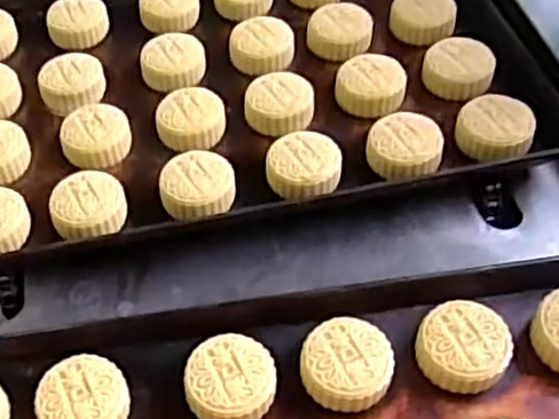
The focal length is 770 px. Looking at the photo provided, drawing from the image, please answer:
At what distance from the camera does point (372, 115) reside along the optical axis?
0.76 metres

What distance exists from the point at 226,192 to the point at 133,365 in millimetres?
181

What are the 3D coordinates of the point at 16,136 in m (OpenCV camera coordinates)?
(-0.253, -0.070, 0.728)

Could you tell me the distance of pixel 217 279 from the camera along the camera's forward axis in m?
0.67

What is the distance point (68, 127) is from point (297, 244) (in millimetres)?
245

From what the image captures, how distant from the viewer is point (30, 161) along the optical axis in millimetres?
745

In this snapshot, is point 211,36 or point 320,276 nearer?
point 320,276

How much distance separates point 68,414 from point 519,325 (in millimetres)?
350

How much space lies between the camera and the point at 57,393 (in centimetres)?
54.2

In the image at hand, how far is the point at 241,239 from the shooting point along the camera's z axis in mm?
695

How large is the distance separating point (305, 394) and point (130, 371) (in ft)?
0.44

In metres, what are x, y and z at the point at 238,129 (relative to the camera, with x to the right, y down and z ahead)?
(-0.041, -0.078, 0.768)

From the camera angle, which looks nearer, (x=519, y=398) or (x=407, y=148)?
(x=519, y=398)

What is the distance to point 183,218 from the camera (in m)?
0.68

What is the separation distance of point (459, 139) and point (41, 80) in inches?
16.44

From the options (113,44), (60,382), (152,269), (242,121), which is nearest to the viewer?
(60,382)

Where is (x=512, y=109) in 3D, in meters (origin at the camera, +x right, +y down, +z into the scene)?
(0.209, -0.089, 0.732)

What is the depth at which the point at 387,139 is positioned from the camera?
2.343ft

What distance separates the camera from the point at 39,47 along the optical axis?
0.87m

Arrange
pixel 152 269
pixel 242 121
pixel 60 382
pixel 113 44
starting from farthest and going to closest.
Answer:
1. pixel 113 44
2. pixel 242 121
3. pixel 152 269
4. pixel 60 382

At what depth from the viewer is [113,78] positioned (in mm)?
818

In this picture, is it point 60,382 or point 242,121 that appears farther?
point 242,121

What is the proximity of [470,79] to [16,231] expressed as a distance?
17.74 inches
